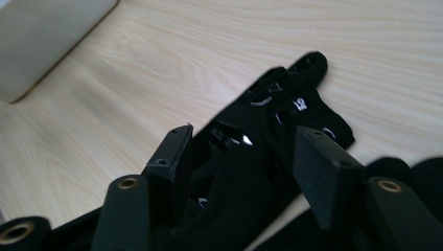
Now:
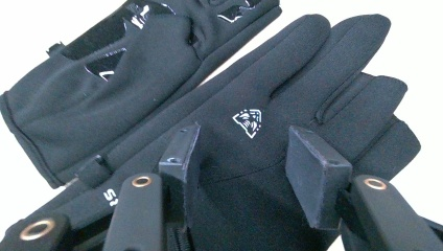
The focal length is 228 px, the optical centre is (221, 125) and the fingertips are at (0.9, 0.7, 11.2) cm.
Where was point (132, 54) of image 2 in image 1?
[220, 182]
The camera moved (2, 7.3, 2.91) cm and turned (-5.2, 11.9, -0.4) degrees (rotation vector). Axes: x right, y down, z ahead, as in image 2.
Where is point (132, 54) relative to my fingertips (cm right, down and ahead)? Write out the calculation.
Match in image 1: (220, 182)
Lens distortion: small
With the camera's turn undone = (220, 182) rotated by (5.2, -11.9, 0.4) degrees = (172, 161)
Disparity in y = 161 - 54 = 107 px
Pixels from centre = 161 - 125 = 36 px
Depth = (focal length * move down - pixels from centre * move ahead) / disparity = (228 * 7.3 - 36 * 2.91) / 107 = (1664.4 - 104.76) / 107 = 1559.64 / 107 = 14.6 cm
Right of the camera = (x - centre x) * depth / focal length = (132 - 221) * 14.6 / 228 = -5.7 cm
Down from the camera = (y - centre y) * depth / focal length = (54 - 125) * 14.6 / 228 = -4.5 cm
From the fingertips = (right, down, depth) - fingertips = (-5.7, -4.5, 14.6) - (0.9, 0.7, 11.2) = (-6.6, -5.2, 3.4) cm
If I closed now, would that point be between the fingertips? no
